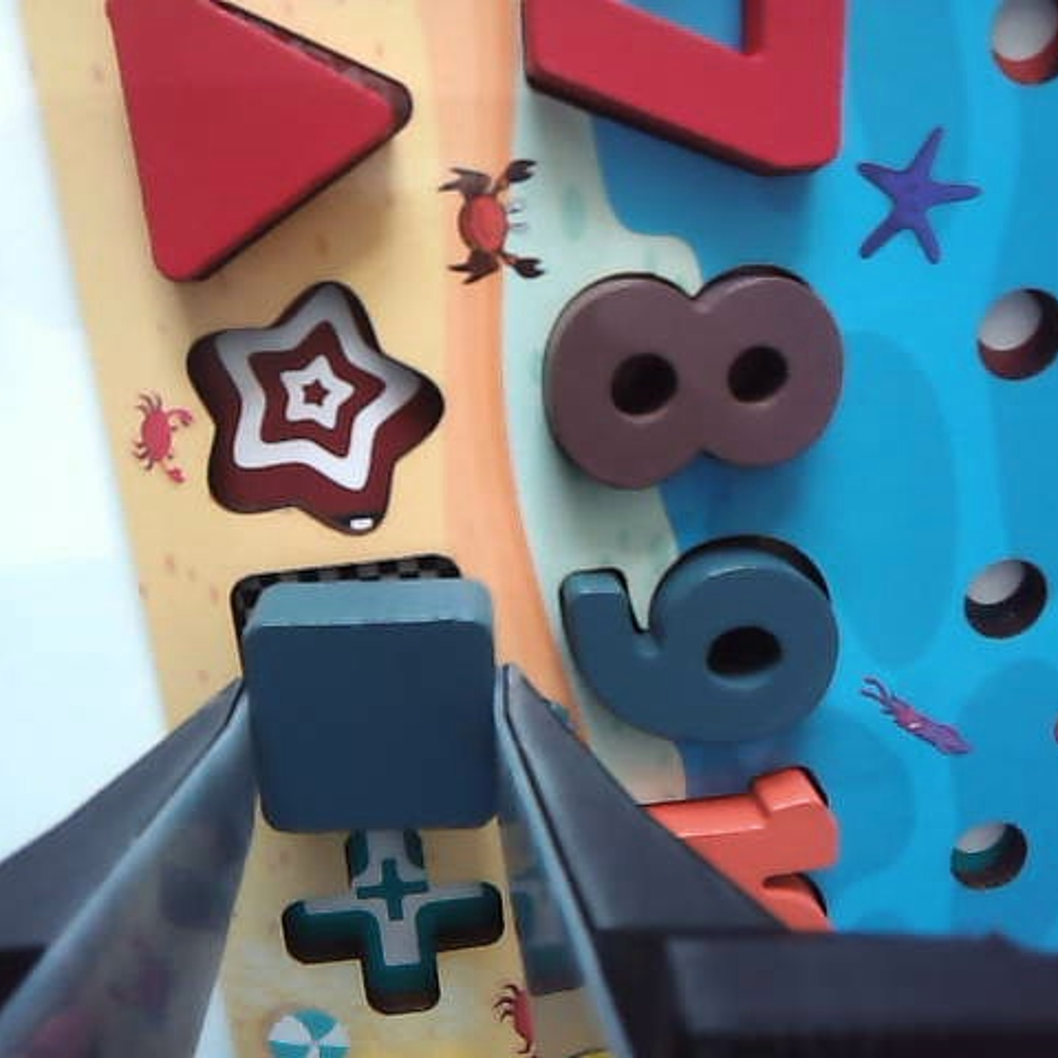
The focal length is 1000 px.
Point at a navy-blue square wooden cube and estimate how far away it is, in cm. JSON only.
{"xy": [369, 673], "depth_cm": 11.2}
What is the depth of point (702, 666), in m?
0.144
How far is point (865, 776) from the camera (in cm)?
15.7
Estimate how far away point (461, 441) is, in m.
0.142
